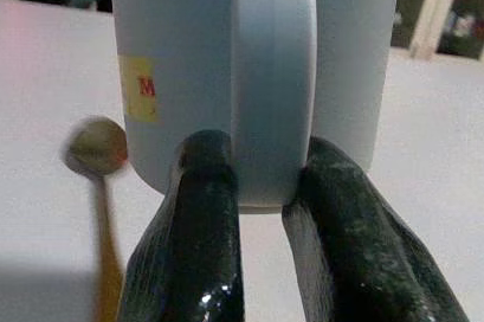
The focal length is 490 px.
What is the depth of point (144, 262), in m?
0.067
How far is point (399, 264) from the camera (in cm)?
6.3
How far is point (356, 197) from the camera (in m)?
0.074
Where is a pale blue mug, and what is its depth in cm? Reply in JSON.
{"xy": [251, 15], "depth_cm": 7.8}
